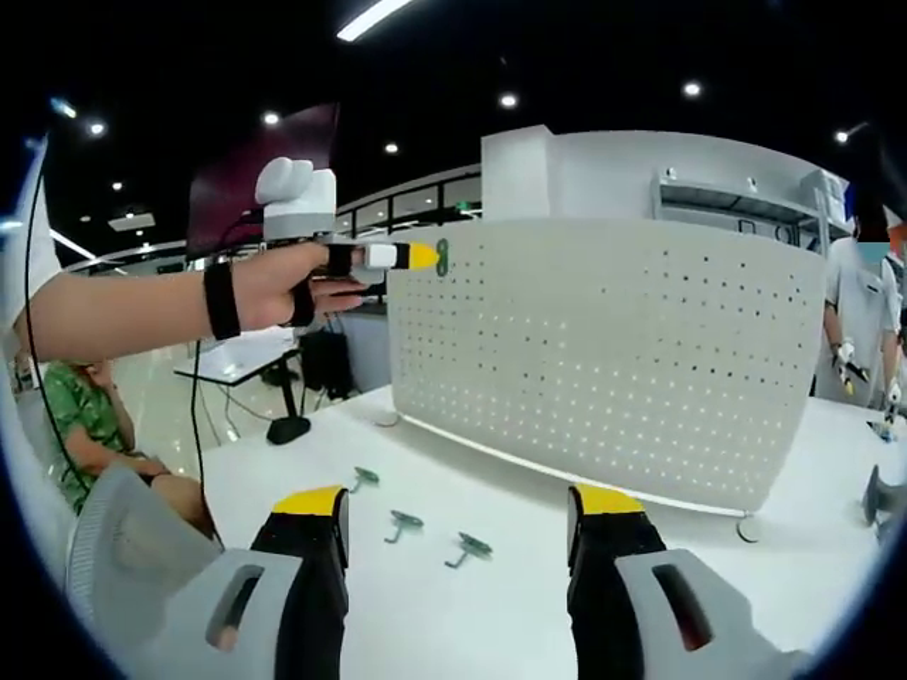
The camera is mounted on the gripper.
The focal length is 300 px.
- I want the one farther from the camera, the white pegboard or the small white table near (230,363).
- The small white table
